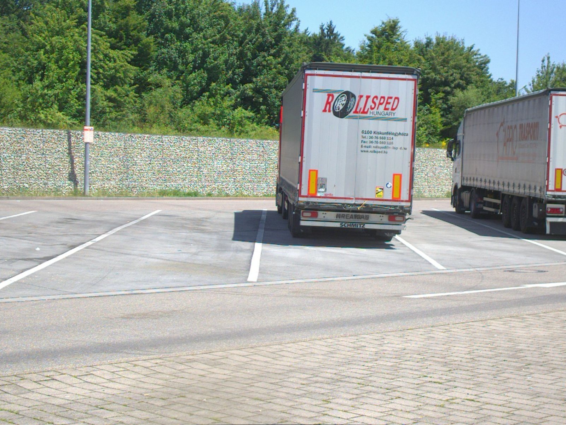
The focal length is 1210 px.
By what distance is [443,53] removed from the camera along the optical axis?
233 feet

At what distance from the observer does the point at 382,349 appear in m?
10.2

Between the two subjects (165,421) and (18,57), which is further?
(18,57)

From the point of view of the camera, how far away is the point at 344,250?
26.0 metres

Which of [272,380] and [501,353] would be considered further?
[501,353]

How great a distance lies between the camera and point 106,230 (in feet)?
94.9

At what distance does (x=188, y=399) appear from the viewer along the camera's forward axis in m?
7.76

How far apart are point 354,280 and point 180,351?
9026mm

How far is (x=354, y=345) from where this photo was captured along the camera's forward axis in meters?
10.2

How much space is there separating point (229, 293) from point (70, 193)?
31.2m

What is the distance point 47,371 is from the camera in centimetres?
946

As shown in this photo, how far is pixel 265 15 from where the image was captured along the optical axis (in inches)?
2364

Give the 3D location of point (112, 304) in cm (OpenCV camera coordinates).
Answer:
(-212, 114, 1505)

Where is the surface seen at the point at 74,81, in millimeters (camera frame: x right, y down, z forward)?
(-8824, -5494, 51164)

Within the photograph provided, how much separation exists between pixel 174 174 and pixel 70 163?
5.32m

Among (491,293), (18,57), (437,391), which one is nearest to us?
(437,391)

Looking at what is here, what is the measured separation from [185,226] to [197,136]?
21650 millimetres

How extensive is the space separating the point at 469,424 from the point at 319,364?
2147mm

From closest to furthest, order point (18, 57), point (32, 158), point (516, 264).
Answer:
point (516, 264), point (32, 158), point (18, 57)

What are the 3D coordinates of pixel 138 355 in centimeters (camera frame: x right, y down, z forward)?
(-124, 122, 1040)

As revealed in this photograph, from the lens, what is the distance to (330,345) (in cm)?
1021

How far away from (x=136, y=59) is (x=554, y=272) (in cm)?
3463
